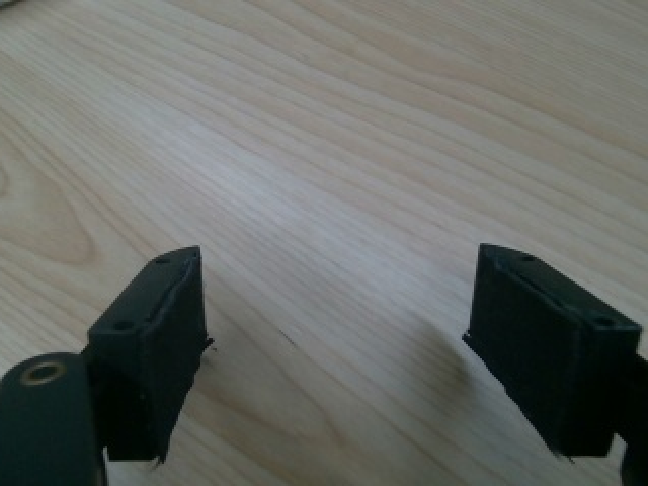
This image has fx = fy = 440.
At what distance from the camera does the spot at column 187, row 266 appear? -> Approximately 3.2 inches.
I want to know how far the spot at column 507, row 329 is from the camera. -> Approximately 3.3 inches.
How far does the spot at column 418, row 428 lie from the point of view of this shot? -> Approximately 4.2 inches.
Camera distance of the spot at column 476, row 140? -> Approximately 6.0 inches.
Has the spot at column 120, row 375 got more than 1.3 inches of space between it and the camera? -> Yep.
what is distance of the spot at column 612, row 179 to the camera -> Approximately 5.8 inches.
